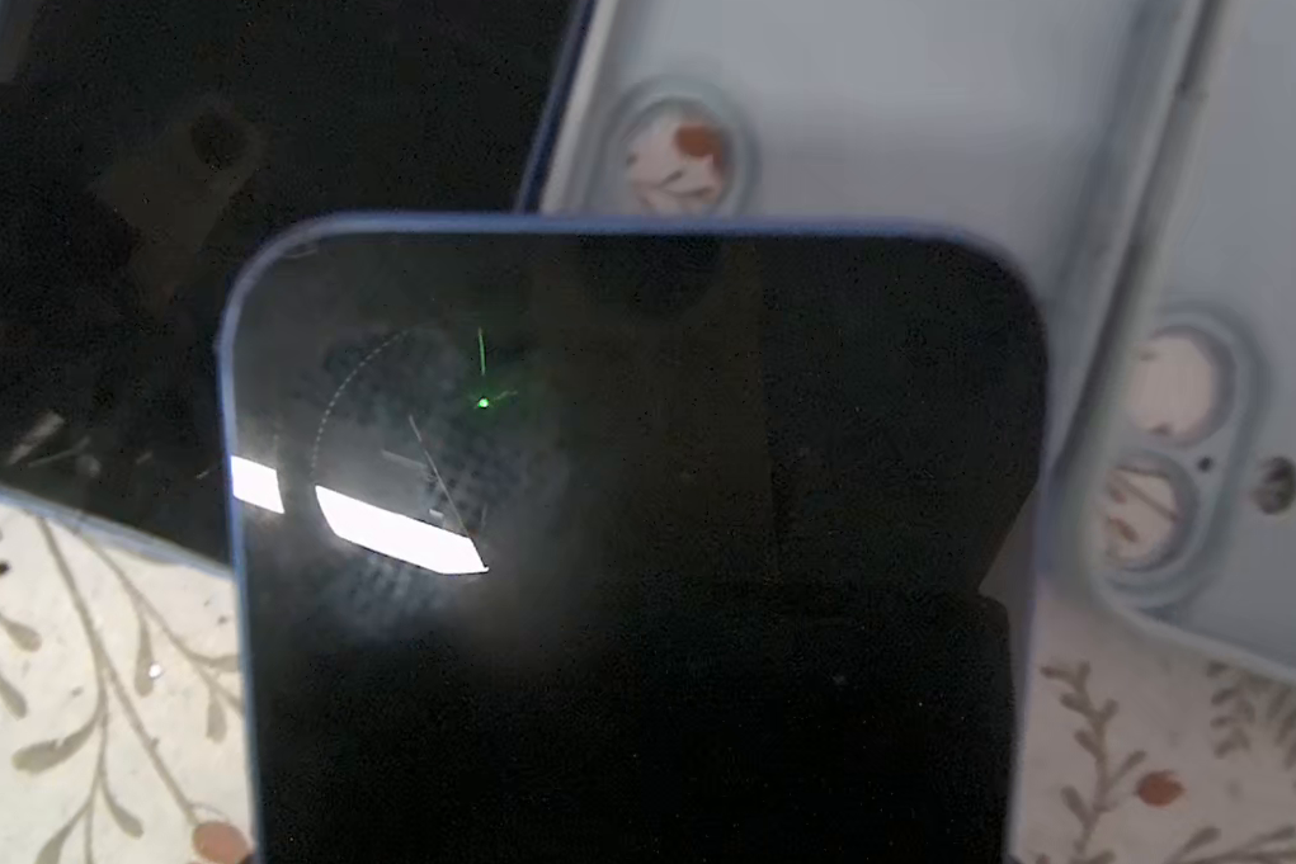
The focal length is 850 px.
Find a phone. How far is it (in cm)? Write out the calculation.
Position in the image: (628, 482)
Edge pixels: (248, 708), (1016, 708)
Size in pixels = 1016 - 248 = 768 px
Physical size ≈ 6.8 cm
Distance = focal length · physical size / size in pixels = 850 · 6.8 / 768 = 7.5 cm
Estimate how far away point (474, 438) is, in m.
0.073
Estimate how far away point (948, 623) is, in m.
0.075
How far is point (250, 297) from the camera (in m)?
0.072
